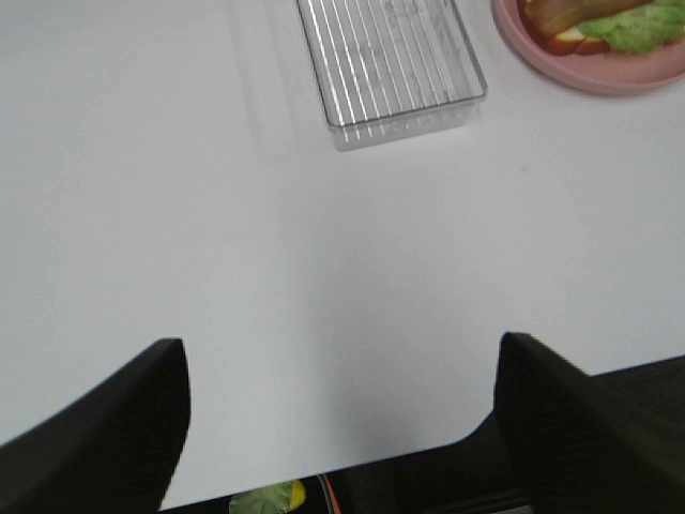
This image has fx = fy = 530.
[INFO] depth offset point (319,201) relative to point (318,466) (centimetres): 6.6
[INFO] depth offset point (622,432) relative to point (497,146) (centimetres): -38.2
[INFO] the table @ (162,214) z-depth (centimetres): 44.5
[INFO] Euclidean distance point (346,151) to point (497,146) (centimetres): 13.1
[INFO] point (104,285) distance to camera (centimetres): 42.6
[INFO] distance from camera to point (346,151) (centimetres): 46.1
